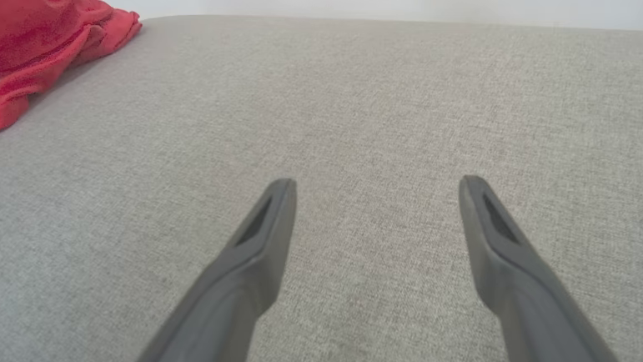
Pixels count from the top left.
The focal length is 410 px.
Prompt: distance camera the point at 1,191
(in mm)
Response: Approximately 308 mm.

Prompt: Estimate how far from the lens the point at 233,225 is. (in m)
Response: It's about 0.216 m away.

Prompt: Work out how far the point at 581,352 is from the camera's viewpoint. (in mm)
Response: I'd estimate 58 mm.

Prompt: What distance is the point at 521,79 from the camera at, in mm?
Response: I'd say 252 mm.

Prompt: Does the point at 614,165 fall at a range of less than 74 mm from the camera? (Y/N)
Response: N

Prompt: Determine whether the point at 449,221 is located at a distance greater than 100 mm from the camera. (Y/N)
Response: Y

